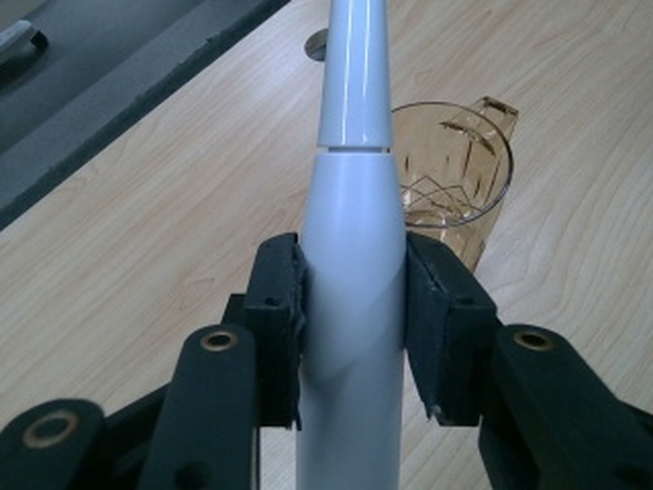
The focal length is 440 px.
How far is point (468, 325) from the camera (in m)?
0.074
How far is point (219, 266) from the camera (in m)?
0.328
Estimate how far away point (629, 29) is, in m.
0.361
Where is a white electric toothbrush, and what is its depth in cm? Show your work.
Position in the image: (354, 239)
Edge pixels: (302, 243), (404, 246)
Apparent size = sqrt((404 - 302)^2 + (246 - 243)^2) = 102 px
Actual size: about 2.2 cm
Distance from the camera = focal length * actual size / apparent size = 440 * 2.2 / 102 = 9.5 cm
